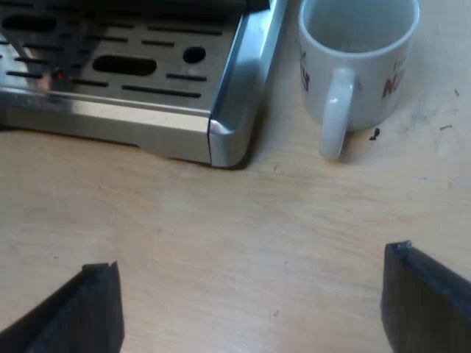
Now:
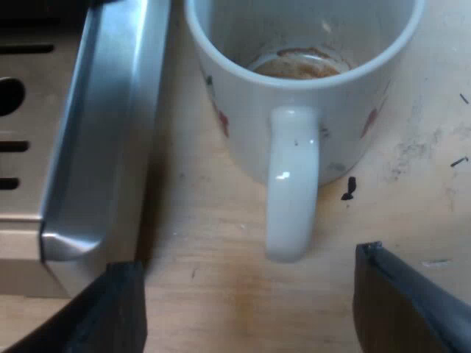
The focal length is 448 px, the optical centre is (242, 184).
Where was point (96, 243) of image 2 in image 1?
[233, 131]
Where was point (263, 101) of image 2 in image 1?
[330, 63]
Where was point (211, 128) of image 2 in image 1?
[296, 92]
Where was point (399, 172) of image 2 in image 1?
[407, 129]
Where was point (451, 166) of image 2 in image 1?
[440, 129]
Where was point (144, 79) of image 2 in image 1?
[266, 55]
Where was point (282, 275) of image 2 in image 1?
[326, 175]
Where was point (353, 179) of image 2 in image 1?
[378, 129]
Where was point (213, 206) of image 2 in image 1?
[291, 134]
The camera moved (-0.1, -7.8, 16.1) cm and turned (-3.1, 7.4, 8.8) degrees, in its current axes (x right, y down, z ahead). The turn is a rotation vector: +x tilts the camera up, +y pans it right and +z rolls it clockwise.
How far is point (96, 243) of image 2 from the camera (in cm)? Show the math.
In image 1: (233, 131)
Lens distortion: small
With the camera's turn undone = (233, 131) rotated by (3.1, -7.4, -8.8) degrees = (164, 112)
Disparity in y = 112 - 243 = -131 px
Pixels from centre = 112 - 184 = -72 px
Depth = (focal length × move down - pixels from centre × move ahead) / disparity = (448 × (-7.8) - (-72) × 16.1) / (-131) = (-3494.4 - (-1159.2)) / (-131) = -2335.2 / (-131) = 17.8 cm
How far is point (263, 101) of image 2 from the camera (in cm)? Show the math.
In image 1: (330, 63)
Lens distortion: small
With the camera's turn undone = (330, 63) rotated by (3.1, -7.4, -8.8) degrees = (251, 31)
Disparity in y = 31 - 101 = -70 px
Pixels from centre = 31 - 184 = -153 px
Depth = (focal length × move down - pixels from centre × move ahead) / disparity = (448 × (-7.8) - (-153) × 16.1) / (-70) = (-3494.4 - (-2463.3)) / (-70) = -1031.1 / (-70) = 14.7 cm
